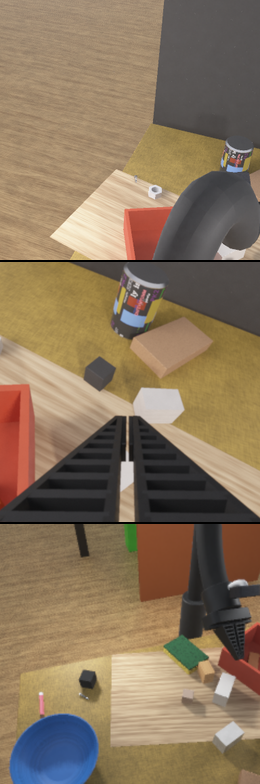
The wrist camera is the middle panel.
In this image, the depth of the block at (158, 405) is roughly 0.274 meters.
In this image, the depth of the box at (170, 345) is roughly 0.374 meters.
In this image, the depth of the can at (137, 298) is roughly 0.323 meters.
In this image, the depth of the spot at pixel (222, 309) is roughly 0.567 meters.
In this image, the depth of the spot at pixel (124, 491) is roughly 0.242 meters.
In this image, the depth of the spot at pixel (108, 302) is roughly 0.443 meters.
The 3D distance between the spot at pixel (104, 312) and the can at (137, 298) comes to 0.115 meters.
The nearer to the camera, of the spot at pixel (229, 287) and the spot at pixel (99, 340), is the spot at pixel (99, 340).
